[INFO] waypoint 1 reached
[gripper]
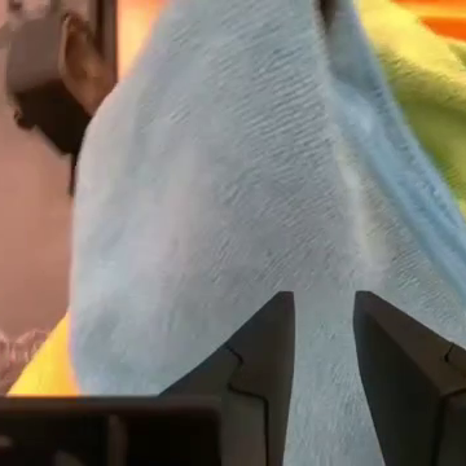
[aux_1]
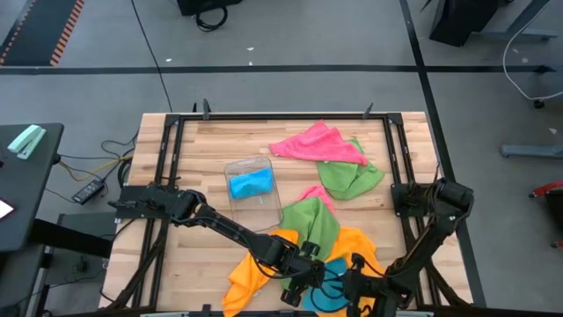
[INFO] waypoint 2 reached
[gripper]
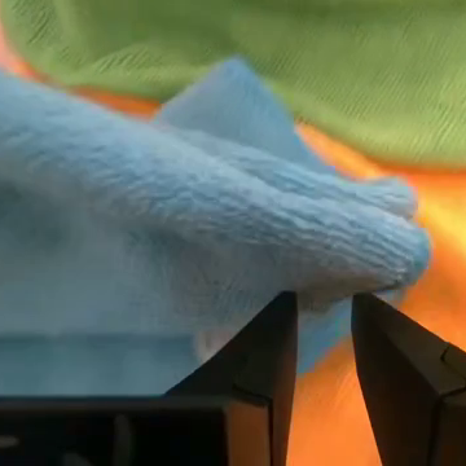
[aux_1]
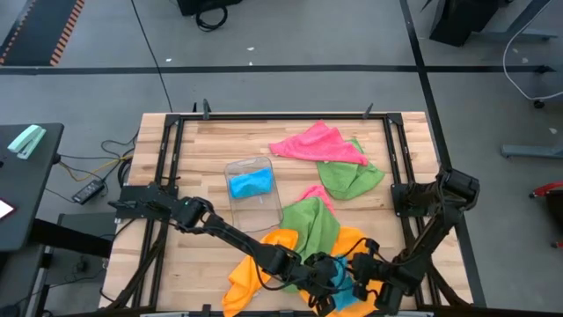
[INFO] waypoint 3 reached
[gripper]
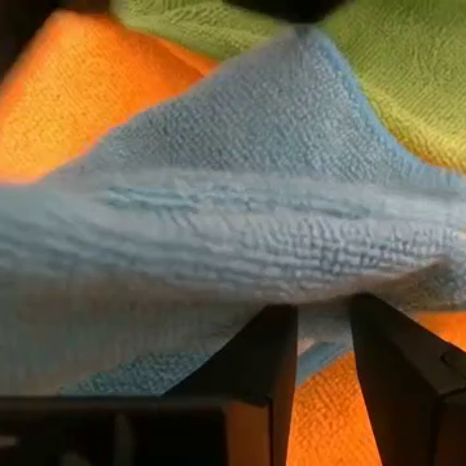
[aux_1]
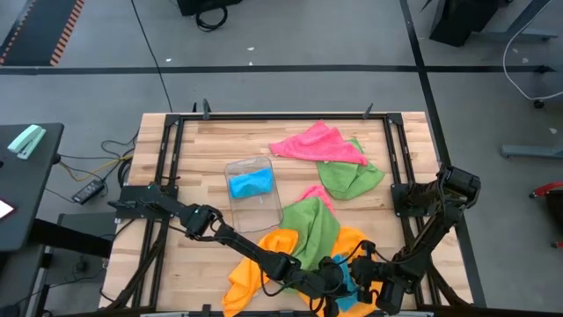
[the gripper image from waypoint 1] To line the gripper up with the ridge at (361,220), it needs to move 0.014 m to the right.
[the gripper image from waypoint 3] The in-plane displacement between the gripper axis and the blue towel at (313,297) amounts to 0.005 m to the left and 0.010 m up.
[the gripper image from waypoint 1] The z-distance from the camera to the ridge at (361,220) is 0.142 m.
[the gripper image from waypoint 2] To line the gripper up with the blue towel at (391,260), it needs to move 0.013 m to the right.
